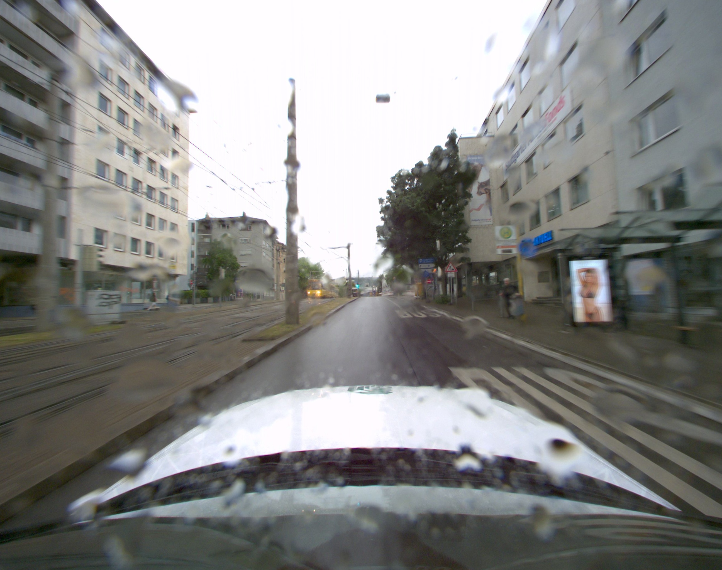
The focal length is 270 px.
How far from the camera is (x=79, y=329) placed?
1028 centimetres

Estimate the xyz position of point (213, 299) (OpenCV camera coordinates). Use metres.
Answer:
(-25.71, 2.59, 45.43)

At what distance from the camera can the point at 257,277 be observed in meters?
58.0

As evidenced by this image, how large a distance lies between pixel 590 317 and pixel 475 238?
16045 mm

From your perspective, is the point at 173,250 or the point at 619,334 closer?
the point at 619,334

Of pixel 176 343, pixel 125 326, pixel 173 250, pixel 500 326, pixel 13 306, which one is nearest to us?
pixel 176 343

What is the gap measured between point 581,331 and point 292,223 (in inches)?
386

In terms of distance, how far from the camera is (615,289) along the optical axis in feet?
24.1

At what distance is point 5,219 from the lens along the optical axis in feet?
53.2

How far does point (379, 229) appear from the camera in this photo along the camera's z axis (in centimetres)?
2060

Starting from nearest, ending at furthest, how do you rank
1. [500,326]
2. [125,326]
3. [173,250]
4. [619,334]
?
[619,334] < [500,326] < [125,326] < [173,250]

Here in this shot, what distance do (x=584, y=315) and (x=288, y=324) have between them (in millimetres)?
8948

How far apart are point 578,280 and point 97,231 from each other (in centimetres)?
3102

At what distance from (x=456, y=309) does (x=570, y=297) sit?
6.92m

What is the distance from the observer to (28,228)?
1938 cm

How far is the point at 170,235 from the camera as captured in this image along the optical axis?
29.2 metres

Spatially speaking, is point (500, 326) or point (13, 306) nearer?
point (500, 326)

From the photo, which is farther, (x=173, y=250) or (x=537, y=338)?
(x=173, y=250)

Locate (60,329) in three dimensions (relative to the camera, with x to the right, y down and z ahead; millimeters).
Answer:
(-11422, 1691, 10095)

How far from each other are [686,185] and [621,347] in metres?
7.29

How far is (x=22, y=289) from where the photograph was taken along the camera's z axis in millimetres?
18407

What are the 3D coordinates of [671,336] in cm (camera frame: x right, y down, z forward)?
(702, 121, 621)

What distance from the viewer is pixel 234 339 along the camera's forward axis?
291 inches
